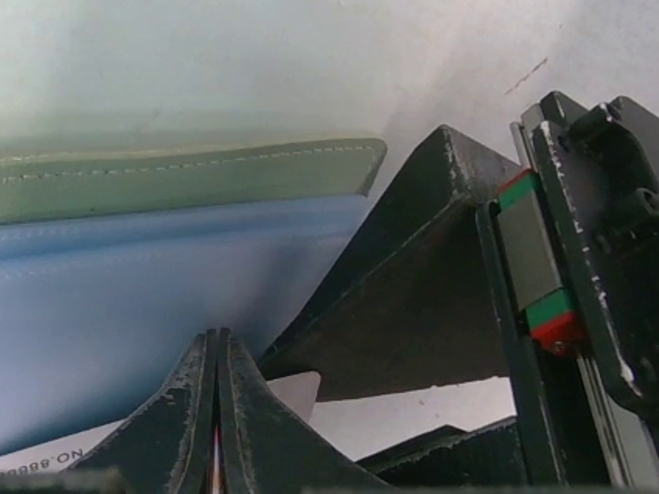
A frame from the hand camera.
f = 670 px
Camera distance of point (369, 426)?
~22.7 centimeters

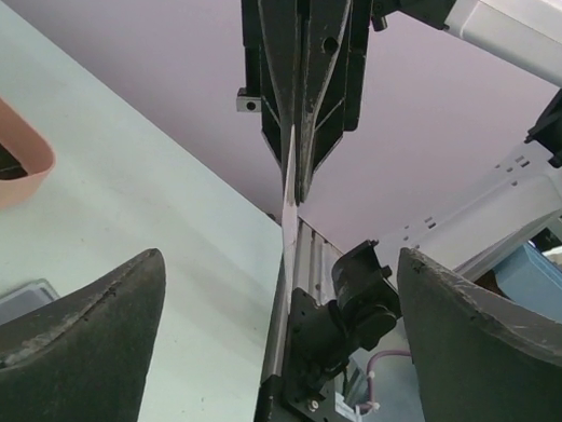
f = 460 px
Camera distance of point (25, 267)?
~37.4 centimeters

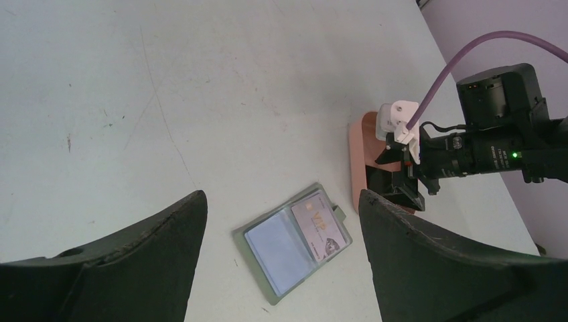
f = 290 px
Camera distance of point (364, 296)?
~42.8 centimeters

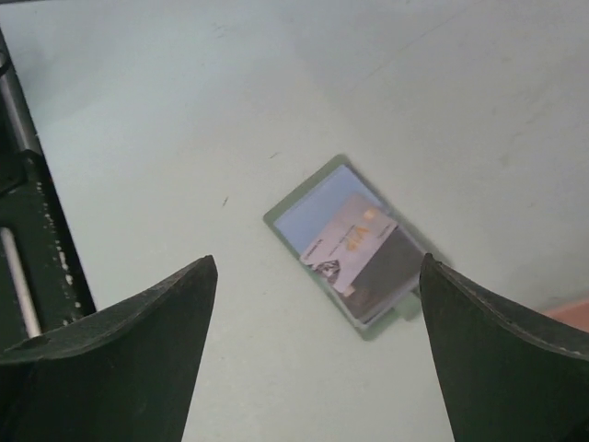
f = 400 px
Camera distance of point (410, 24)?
~43.9 centimeters

